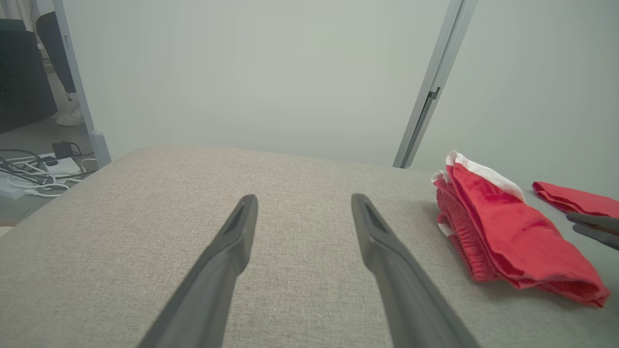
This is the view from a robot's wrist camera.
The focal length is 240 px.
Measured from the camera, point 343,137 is 29.7 inches away.
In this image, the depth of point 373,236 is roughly 3.1 inches.
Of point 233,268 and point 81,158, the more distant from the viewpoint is point 81,158.
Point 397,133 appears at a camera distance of 29.8 inches.
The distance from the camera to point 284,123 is 28.7 inches.
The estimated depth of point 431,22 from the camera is 24.0 inches.
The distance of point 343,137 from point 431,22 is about 14.9 inches.
